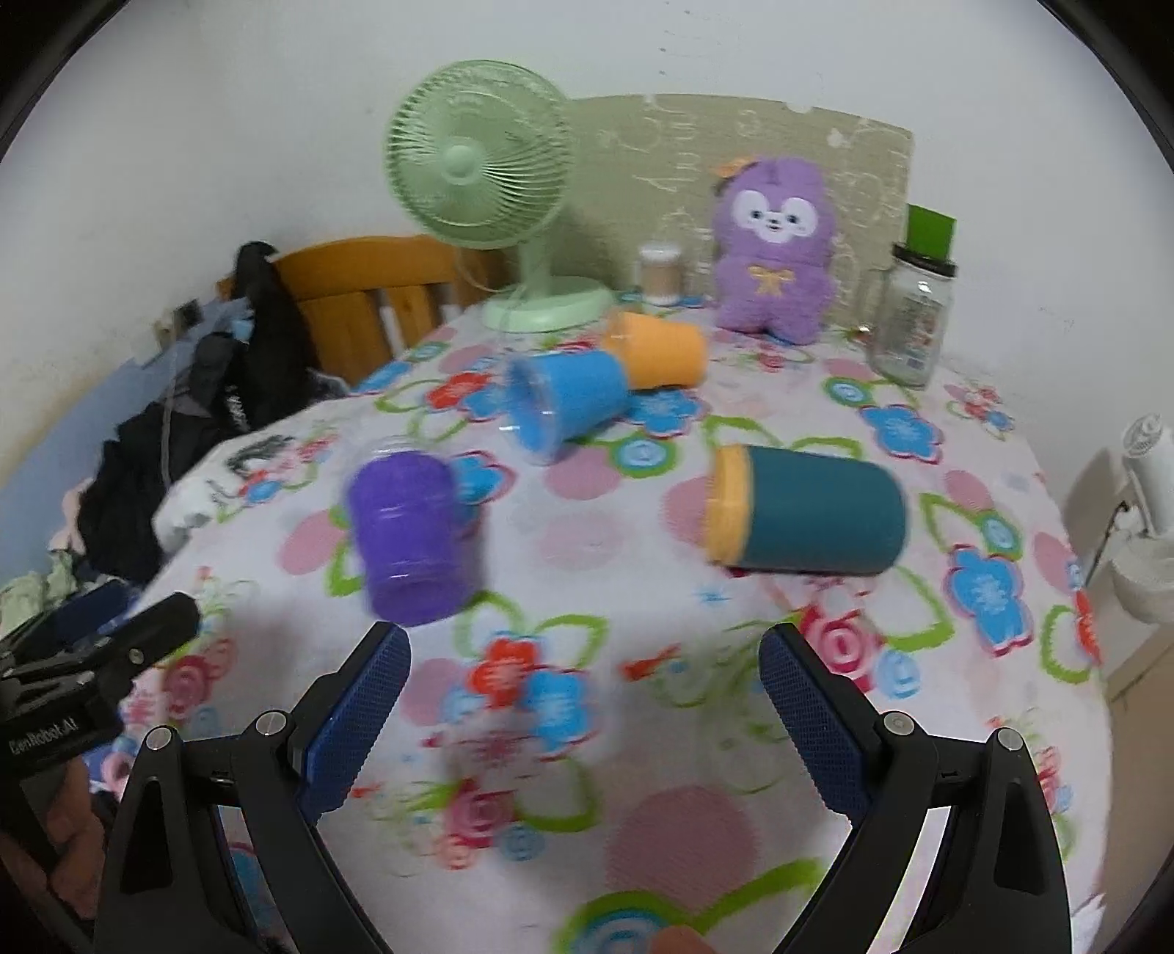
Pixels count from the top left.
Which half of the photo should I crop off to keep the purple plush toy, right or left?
left
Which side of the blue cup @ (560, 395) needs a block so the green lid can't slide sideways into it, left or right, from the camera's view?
right
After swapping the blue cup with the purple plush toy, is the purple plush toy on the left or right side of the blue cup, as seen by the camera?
left
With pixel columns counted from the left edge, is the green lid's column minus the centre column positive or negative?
positive
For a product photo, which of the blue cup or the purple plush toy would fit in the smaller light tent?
the blue cup
